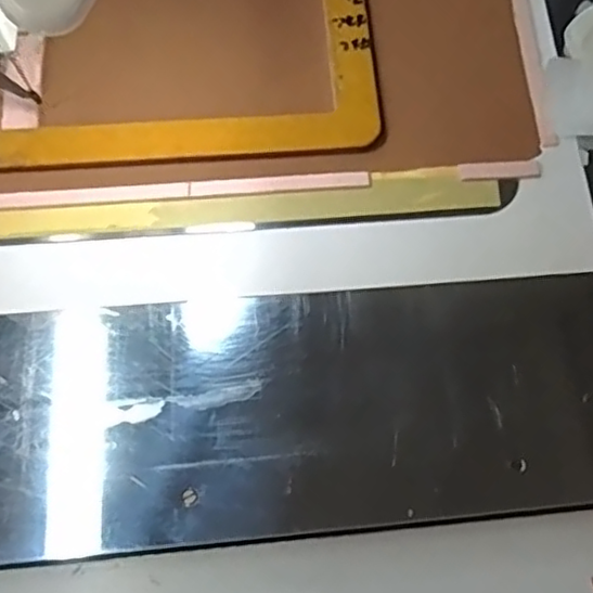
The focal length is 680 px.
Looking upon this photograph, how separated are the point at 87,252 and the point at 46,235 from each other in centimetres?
2.5

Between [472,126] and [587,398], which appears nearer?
[587,398]

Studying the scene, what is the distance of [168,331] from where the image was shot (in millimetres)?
362

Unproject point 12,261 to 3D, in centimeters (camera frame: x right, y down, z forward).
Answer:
(-14.9, -1.7, 38.8)

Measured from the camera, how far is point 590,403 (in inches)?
13.23

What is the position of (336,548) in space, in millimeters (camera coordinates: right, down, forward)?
(21, 128, 342)

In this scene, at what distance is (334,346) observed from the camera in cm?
36.0

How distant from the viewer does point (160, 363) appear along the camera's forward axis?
0.36 meters

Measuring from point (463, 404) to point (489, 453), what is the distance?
2.8 cm

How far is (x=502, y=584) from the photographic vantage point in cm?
32.3

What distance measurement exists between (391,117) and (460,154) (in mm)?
46

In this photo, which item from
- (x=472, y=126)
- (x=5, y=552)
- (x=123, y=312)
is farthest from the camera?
(x=472, y=126)

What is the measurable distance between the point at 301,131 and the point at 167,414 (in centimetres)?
17.8

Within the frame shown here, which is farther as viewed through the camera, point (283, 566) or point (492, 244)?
point (492, 244)

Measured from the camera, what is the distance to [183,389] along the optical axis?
0.35 m

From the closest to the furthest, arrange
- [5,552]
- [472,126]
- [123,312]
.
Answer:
[5,552] → [123,312] → [472,126]

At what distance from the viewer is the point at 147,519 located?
33.0cm

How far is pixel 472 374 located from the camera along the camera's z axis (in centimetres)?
34.8

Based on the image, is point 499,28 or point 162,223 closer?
point 162,223

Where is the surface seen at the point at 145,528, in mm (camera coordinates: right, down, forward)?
(-70, 110, 329)

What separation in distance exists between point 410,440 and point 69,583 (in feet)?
0.58

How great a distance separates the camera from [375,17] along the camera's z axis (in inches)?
17.09

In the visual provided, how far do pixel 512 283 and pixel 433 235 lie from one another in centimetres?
5.2
